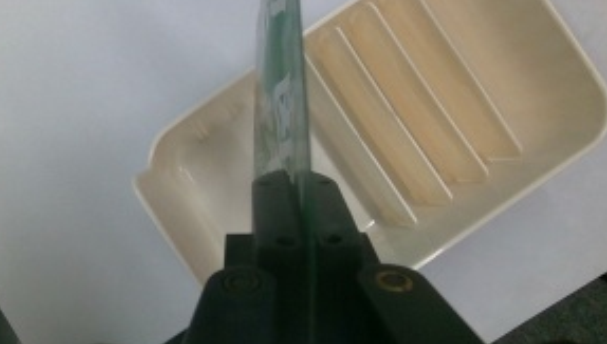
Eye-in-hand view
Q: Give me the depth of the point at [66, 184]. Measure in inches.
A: 12.5 in.
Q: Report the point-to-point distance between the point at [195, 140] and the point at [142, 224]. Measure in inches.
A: 2.9 in.
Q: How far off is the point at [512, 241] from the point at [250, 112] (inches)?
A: 8.3 in.
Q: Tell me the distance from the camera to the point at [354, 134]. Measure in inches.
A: 12.4 in.
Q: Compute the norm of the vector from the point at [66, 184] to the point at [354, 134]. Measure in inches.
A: 8.2 in.
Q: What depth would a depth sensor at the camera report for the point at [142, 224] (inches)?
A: 12.7 in.
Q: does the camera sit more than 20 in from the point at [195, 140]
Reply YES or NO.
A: NO.
